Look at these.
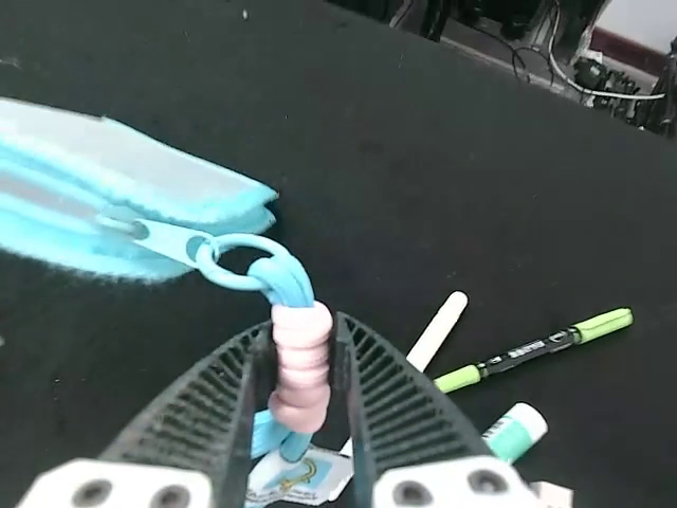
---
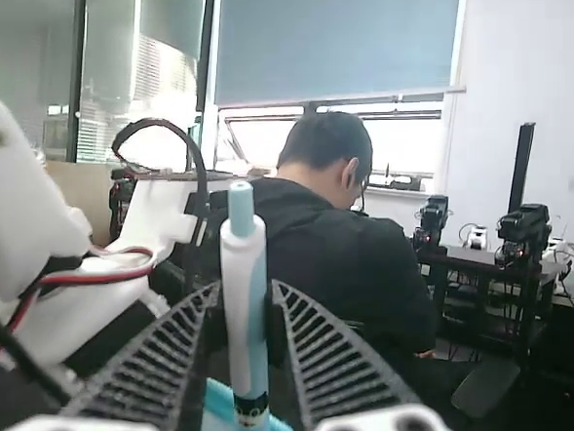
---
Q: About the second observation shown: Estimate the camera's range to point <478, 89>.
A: approximately 233.2 cm
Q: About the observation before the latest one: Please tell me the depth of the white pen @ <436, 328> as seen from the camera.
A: approximately 28.3 cm
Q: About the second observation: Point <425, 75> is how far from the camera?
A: approximately 251.9 cm
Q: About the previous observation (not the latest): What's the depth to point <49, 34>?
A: approximately 35.8 cm
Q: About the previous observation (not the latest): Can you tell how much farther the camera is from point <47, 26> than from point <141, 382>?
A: approximately 9.8 cm
